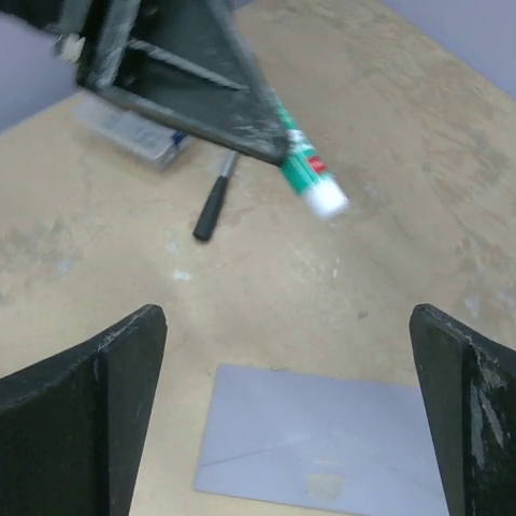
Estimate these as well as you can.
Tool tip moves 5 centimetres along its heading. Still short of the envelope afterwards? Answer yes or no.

yes

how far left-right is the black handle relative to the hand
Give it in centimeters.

8.9 centimetres to the left

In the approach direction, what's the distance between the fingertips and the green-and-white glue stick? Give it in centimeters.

9.4 centimetres

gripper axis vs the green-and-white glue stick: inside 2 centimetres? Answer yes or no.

yes

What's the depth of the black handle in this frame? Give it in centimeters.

51.1 centimetres

